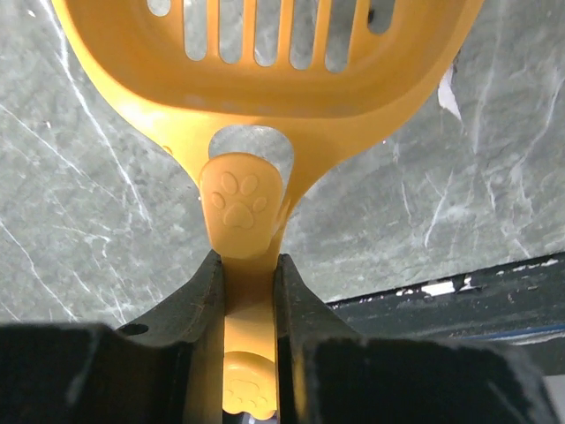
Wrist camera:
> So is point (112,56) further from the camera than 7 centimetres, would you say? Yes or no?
yes
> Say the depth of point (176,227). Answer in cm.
25.9 centimetres
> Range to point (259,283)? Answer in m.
0.124 metres
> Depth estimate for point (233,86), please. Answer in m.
0.111 metres
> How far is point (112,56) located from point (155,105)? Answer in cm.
1.7 centimetres
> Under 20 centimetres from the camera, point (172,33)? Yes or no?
yes
